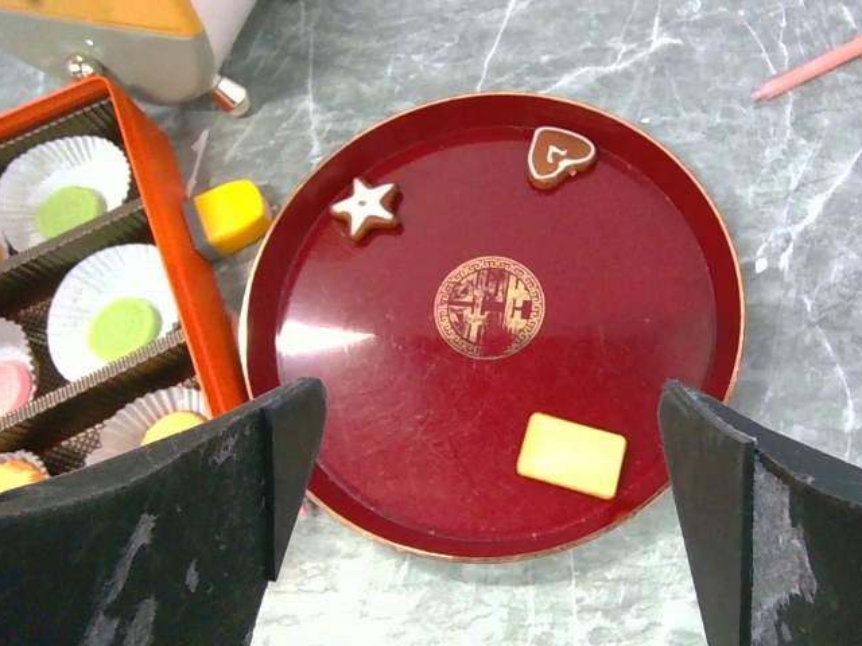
1. If the photo were flipped horizontally, which side would the yellow rectangle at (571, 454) be on, left or right?
left
2. If you had to nudge the star out of the gripper's reach, which direction, left or right, in the camera frame would you nudge it?
left
3. Cutting the photo along a vertical line between the star and the yellow rectangle, which half, left or right, would the yellow rectangle end up in?
right
4. If a scanner read this picture from top to bottom, which of the star or the yellow rectangle would get scanned last?
the yellow rectangle
5. A caption banner slides in from one edge of the photo. From which edge, bottom or top, must it come to cover the star before the yellow rectangle?
top
